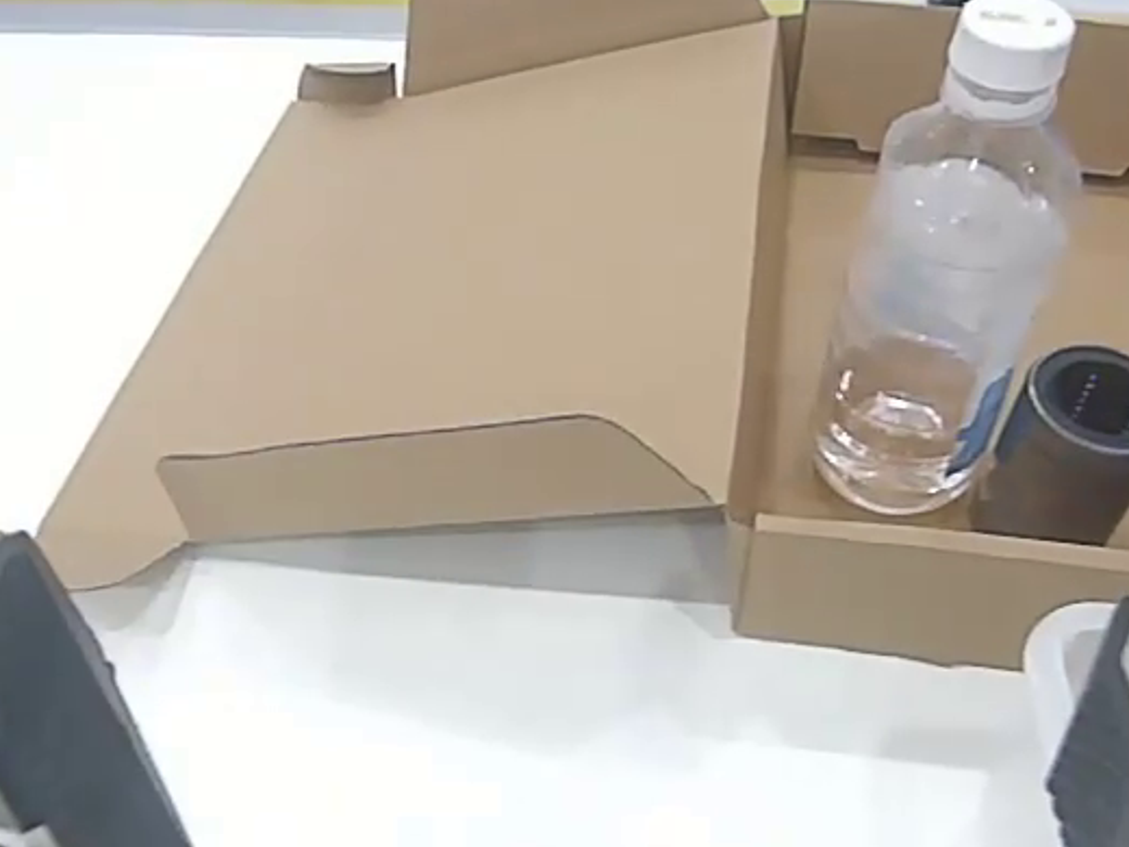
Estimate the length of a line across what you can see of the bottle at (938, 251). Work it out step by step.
Real size ~ 5.9 cm
Endpoints: (860, 230), (1051, 282)
Apparent size = sqrt((1051 - 860)**2 + (282 - 230)**2) = 198 px
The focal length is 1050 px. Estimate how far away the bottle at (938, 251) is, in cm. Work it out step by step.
Depth = focal length * real size / apparent size = 1050 * 5.9 / 198 = 31.3 cm
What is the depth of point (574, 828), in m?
0.332
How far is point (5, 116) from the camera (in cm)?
58.8
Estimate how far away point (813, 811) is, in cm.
33.3
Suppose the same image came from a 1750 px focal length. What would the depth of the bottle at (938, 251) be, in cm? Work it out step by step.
Depth = focal length * real size / apparent size = 1750 * 5.9 / 198 = 52.1 cm
